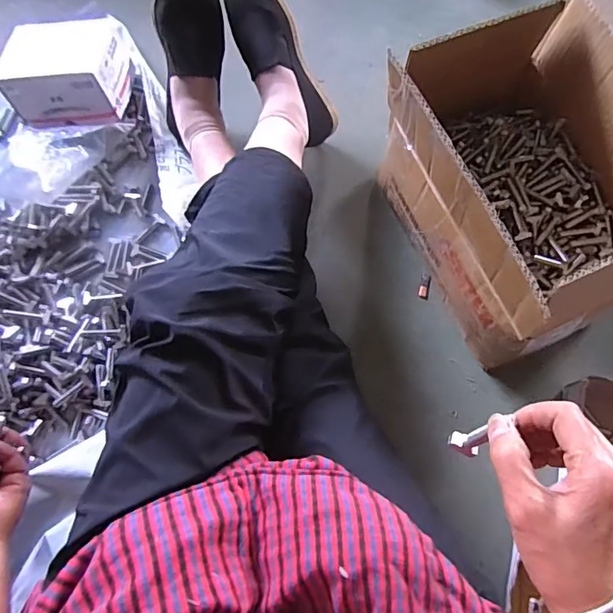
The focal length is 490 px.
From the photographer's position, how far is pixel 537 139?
0.64 metres

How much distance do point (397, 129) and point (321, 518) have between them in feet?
1.54

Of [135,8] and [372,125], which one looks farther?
[135,8]

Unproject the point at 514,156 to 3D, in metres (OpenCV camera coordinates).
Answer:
(0.283, -0.203, 0.637)

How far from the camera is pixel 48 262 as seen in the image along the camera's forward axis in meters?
0.76

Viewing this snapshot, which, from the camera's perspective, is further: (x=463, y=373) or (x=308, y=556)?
(x=463, y=373)

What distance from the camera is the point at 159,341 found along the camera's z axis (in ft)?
1.37

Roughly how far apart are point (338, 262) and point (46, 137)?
16.93 inches

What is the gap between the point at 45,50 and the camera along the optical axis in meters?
0.77

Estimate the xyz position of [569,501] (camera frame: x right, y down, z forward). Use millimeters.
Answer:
(141, 103, 249)

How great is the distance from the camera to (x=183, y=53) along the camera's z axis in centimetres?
69.5

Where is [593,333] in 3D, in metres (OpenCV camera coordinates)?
(0.412, 0.039, 0.664)

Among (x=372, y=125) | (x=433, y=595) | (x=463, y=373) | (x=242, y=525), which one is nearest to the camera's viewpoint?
(x=433, y=595)

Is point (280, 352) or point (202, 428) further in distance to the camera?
point (280, 352)

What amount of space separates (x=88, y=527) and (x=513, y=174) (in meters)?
0.60

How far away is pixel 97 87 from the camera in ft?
2.49

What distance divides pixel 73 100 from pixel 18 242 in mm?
227

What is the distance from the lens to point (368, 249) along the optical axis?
0.76m

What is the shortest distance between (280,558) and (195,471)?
9.2cm

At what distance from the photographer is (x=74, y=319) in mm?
732

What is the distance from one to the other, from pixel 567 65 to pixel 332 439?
55.0 centimetres

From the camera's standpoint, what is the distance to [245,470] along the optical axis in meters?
0.40

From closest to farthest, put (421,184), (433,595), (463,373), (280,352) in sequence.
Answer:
1. (433,595)
2. (280,352)
3. (421,184)
4. (463,373)
